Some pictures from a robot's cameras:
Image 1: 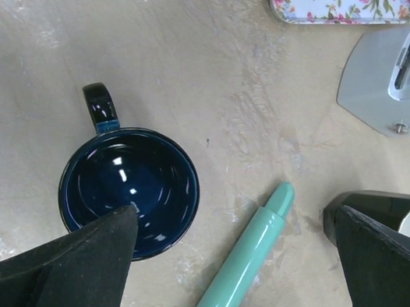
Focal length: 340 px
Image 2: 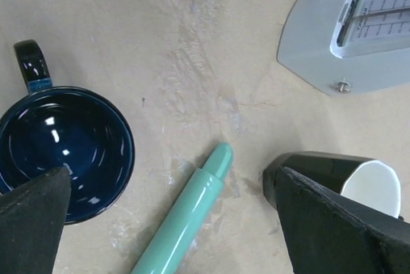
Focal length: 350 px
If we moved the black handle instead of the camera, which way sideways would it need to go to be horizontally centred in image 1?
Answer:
right
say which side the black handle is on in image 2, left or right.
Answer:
left
